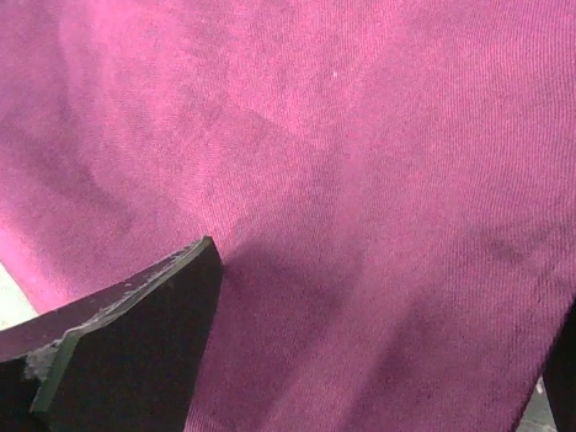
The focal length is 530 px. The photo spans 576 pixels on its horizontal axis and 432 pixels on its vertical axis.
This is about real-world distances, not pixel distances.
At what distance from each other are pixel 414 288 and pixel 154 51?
0.13m

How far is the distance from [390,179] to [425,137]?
0.01 m

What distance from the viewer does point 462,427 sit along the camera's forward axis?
112mm

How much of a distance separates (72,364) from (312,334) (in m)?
0.07

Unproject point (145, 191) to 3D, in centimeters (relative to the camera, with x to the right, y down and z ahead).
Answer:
(-4.4, -0.8, 17.9)

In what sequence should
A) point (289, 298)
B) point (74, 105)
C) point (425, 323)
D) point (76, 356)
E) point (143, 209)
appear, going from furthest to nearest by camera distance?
1. point (74, 105)
2. point (143, 209)
3. point (289, 298)
4. point (425, 323)
5. point (76, 356)

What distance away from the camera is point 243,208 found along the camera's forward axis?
158 millimetres

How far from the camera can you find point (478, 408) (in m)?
0.11

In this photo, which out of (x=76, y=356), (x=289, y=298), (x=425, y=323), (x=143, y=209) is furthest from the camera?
(x=143, y=209)

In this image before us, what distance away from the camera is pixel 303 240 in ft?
0.47

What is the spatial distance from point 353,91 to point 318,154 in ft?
0.07

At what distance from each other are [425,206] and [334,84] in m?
0.05

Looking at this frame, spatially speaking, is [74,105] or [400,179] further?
[74,105]

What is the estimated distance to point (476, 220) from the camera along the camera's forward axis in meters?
0.12

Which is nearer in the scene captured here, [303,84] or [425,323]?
[425,323]

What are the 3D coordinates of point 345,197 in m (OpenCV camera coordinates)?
(0.016, -0.005, 0.141)

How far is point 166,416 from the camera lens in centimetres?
12.0

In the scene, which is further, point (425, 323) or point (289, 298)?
point (289, 298)

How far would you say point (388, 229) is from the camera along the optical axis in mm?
131

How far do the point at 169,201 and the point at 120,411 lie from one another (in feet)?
0.28

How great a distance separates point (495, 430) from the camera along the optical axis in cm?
10.8

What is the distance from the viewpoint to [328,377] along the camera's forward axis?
13.1 centimetres

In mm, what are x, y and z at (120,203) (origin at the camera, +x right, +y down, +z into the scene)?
(-53, -4, 181)
